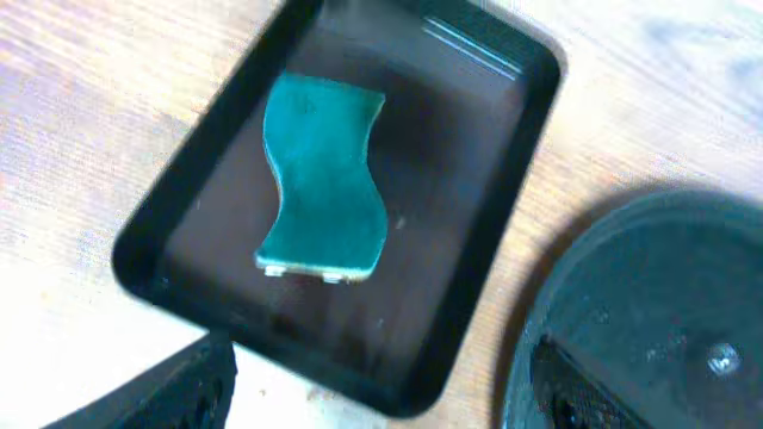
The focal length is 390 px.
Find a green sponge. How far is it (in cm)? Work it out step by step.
Location: (322, 173)
Endpoints: (318, 275), (331, 80)
Span in the image = √((331 - 318)² + (275 - 80)²) = 195 px
True span ≈ 12.1 cm
Depth = focal length × true span / span in the image = 390 × 12.1 / 195 = 24.2 cm
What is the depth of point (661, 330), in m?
0.287
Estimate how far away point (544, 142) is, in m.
0.306
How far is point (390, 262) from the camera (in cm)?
25.8
